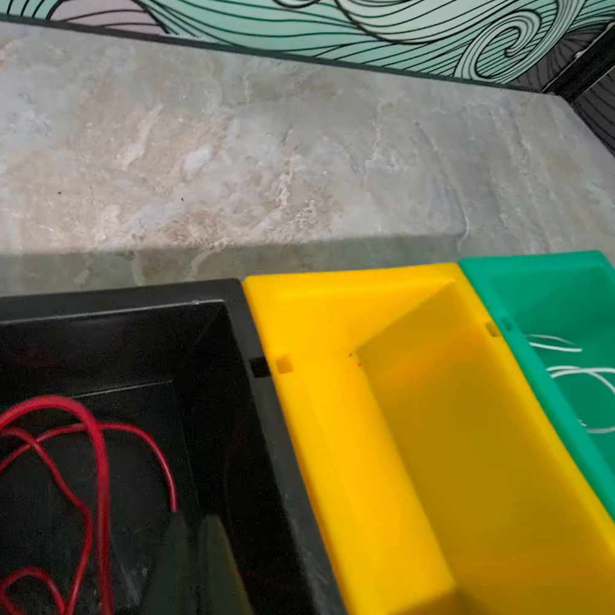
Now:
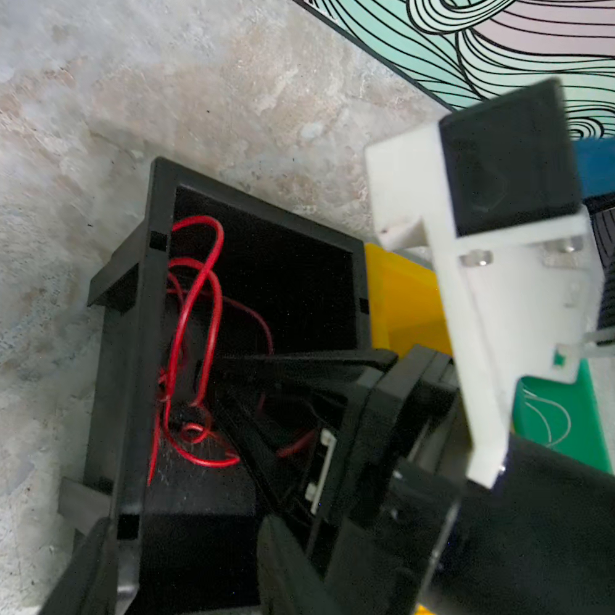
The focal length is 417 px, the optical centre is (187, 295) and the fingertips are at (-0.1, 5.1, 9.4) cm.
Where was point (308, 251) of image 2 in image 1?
[170, 324]
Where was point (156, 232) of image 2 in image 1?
out of view
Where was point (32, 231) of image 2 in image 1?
out of view
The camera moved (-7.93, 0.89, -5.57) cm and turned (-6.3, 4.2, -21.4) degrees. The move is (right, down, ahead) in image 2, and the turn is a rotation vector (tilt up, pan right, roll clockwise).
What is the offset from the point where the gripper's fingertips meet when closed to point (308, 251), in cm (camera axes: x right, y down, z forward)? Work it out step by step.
Match in image 1: (170, 324)
Lens distortion: small
With the camera's turn undone = (170, 324) rotated by (6.3, -4.2, 21.4) degrees = (139, 265)
Shift in x = 139 - 308 = -169 px
Pixels from centre = 139 - 187 = -48 px
Depth = (focal length * move right - pixels from centre * move ahead) / shift = (417 * (-7.93) - (-48) * (-5.57)) / (-169) = (-3306.81 - 267.36) / (-169) = -3574.17 / (-169) = 21.1 cm
Right of the camera = (x - centre x) * depth / focal length = (308 - 187) * 21.1 / 417 = 6.1 cm
Down from the camera = (y - centre y) * depth / focal length = (251 - 295) * 21.1 / 417 = -2.2 cm
From the fingertips = (right, down, depth) - fingertips = (6.1, -2.2, 21.1) - (-0.1, 5.1, 9.4) = (6.2, -7.3, 11.7) cm
Is that point where the fingertips would close? no
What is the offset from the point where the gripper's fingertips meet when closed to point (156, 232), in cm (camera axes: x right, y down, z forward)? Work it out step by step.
Match in image 1: out of view, so can't triangulate
Estimated depth ≈ 15.7 cm
Right of the camera ≈ -1.2 cm
Down from the camera ≈ -2.2 cm
From the fingertips = (right, down, depth) - fingertips = (-1.2, -2.2, 15.7) - (-0.1, 5.1, 9.4) = (-1.1, -7.3, 6.3) cm
Is that point where the fingertips would close? no
